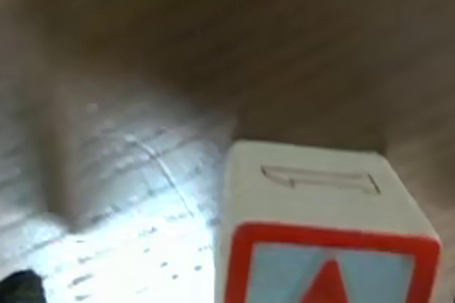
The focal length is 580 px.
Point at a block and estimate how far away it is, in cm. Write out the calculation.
Pixel: (329, 248)
Opposite edges: (217, 265), (431, 287)
Apparent size = √((431 - 217)² + (287 - 265)²) = 215 px
Real size ≈ 3.0 cm
Depth = focal length × real size / apparent size = 580 × 3.0 / 215 = 8.1 cm
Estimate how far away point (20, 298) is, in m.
0.09
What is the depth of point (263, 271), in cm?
8.0
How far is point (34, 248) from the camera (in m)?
0.11
